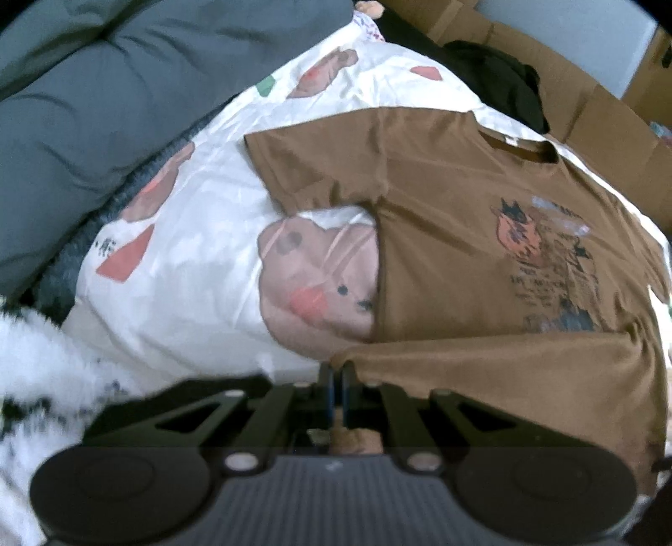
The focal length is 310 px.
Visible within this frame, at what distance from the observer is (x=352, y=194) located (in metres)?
0.34

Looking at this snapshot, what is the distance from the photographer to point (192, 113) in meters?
0.36

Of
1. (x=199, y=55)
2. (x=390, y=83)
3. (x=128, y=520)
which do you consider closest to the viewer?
(x=128, y=520)

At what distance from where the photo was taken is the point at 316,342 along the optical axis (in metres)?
0.28

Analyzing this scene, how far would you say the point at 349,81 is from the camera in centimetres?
44.8

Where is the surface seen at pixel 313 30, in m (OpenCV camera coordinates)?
(-0.037, -0.468, 0.395)

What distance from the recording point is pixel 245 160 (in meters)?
0.38

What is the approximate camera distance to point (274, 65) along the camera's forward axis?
0.42 meters

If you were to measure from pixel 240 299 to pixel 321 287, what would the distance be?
0.08 m

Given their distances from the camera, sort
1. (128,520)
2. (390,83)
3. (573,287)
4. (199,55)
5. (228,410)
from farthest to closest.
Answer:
(390,83) → (573,287) → (199,55) → (228,410) → (128,520)

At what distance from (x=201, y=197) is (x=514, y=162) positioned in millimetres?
502

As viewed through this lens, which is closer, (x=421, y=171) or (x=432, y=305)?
(x=432, y=305)

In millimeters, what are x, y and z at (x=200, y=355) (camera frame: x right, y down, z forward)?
(-121, 53, 258)

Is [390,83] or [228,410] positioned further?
[390,83]

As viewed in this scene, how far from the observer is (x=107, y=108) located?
0.23 meters

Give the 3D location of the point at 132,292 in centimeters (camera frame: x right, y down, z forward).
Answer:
(-20.4, -0.5, 26.6)

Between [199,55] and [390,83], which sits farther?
[390,83]

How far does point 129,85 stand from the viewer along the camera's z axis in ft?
0.78

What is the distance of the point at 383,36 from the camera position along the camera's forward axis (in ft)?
1.89

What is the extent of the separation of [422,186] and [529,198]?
201 millimetres

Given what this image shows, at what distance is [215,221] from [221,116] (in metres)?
0.23

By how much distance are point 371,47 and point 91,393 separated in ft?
2.26

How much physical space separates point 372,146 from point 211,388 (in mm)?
368
